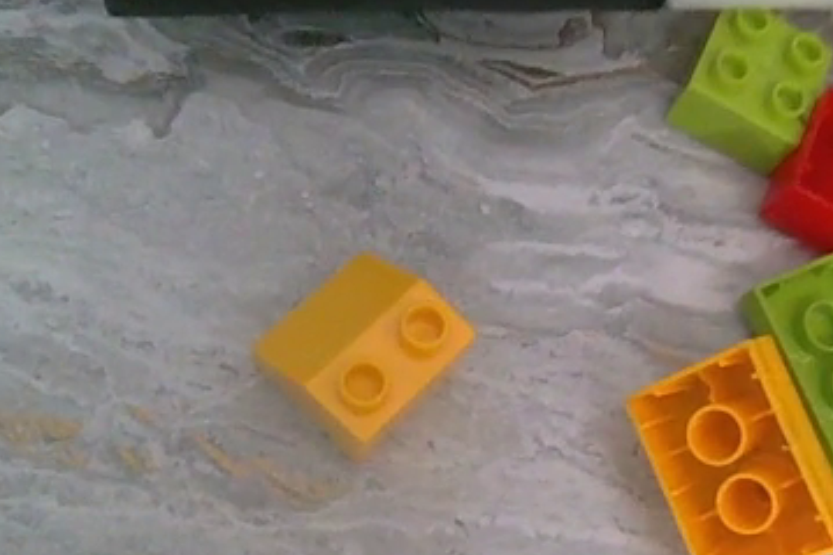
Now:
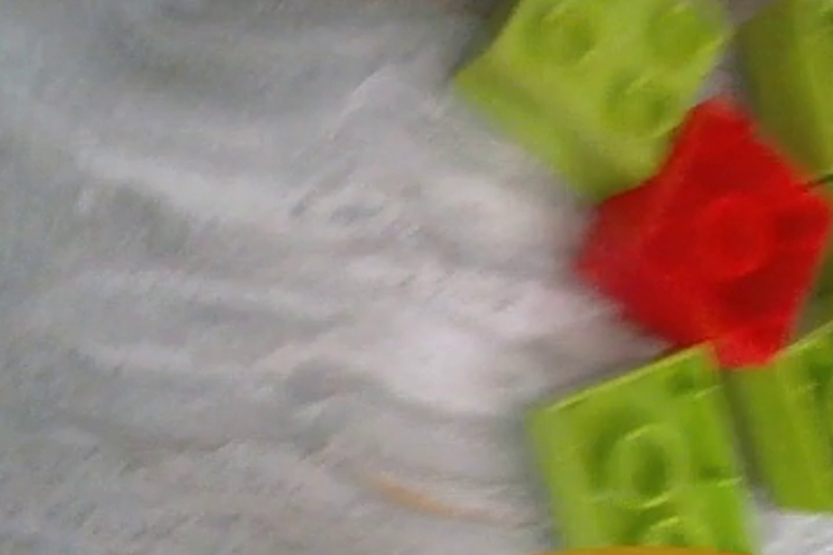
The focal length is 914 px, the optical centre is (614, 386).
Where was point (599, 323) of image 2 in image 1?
[784, 249]
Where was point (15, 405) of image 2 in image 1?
[465, 314]
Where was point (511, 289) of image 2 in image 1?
[724, 233]
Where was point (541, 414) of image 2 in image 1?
[752, 298]
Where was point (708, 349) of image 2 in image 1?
out of view
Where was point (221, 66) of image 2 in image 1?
[541, 129]
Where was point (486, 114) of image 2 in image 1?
[691, 132]
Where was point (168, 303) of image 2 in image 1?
[531, 257]
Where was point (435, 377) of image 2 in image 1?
[683, 289]
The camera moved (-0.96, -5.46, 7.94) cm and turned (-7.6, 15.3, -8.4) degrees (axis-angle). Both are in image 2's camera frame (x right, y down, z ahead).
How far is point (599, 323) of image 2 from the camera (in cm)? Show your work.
In image 1: (784, 249)
Lens distortion: small
Without the rotation = (784, 249) rotated by (7.6, -15.3, 8.4) degrees = (567, 134)
Disparity in y = 134 - 323 = -189 px
Pixels from centre = 134 - 386 = -252 px
Depth = (focal length * move down - pixels from centre * move ahead) / disparity = (914 * (-5.46) - (-252) * 7.94) / (-189) = (-4990.44 - (-2000.88)) / (-189) = -2989.56 / (-189) = 15.8 cm
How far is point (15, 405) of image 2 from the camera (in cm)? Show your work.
In image 1: (465, 314)
Lens distortion: too large to triangulate
Estimated depth ≈ 11.2 cm
